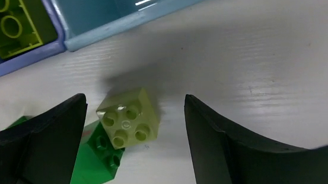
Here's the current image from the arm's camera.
To bring the tool in line with the dark green brick at 92,168, nudge it left.
The straight-line distance between the gripper tips and the pale yellow-green plastic brick at 127,119 is 13 millimeters.
As far as I can tell, the dark green brick at 92,168 is 150 millimeters from the camera.
